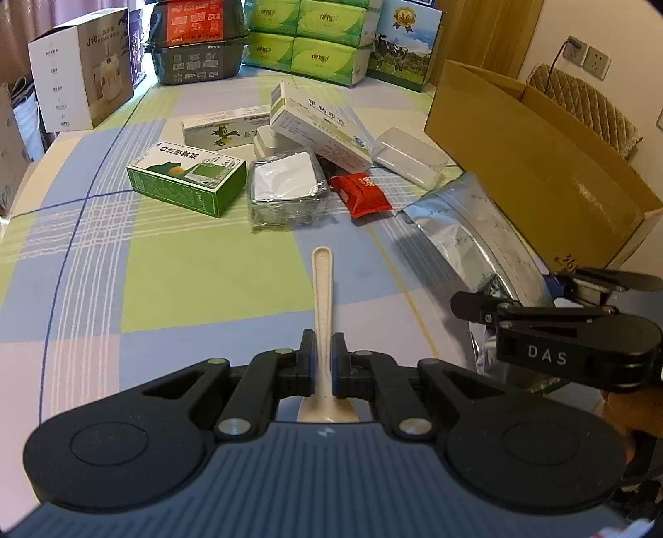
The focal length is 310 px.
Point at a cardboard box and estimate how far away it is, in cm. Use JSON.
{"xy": [574, 198], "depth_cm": 23.1}
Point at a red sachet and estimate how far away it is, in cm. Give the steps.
Location: (362, 197)
Opposite edges: (345, 205), (375, 184)
Apparent span = sqrt((375 - 345)^2 + (205 - 184)^2) = 37 px
Physical span ≈ 3.6 cm
Depth = focal length * physical span / apparent span = 310 * 3.6 / 37 = 30.2 cm
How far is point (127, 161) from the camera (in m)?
0.307
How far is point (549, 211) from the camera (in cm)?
26.8
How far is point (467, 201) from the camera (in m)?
0.208
